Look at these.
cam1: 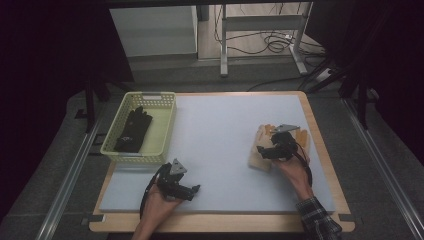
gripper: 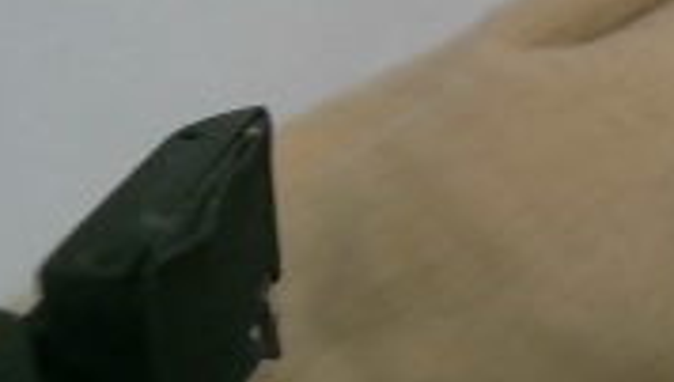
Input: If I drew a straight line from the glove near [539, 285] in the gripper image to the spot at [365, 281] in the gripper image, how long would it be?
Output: approx 2.0 cm
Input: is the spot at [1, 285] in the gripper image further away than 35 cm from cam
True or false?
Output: false
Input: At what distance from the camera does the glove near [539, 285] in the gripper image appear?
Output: Roughly 9.1 cm.
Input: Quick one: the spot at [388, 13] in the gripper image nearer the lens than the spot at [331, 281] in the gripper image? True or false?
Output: false
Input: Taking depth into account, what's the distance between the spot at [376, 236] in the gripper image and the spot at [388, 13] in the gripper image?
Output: 7.6 cm or so.
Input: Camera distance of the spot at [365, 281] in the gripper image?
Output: 9.7 cm from the camera.
